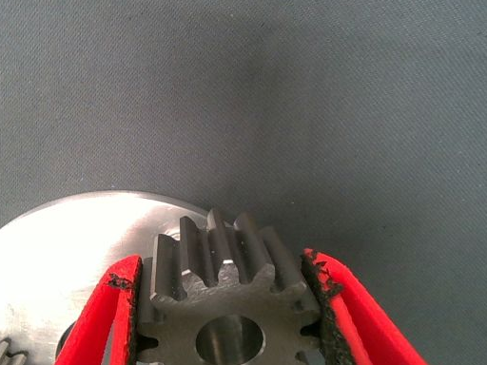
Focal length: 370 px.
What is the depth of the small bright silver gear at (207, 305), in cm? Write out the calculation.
Real size ≈ 3.9 cm
Endpoints: (139, 305), (317, 305)
Apparent size = 317 − 139 = 178 px
Depth = focal length × real size ÷ apparent size = 370 × 3.9 ÷ 178 = 8.1 cm
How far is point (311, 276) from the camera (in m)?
0.082
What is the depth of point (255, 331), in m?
0.083
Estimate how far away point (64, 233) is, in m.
0.132
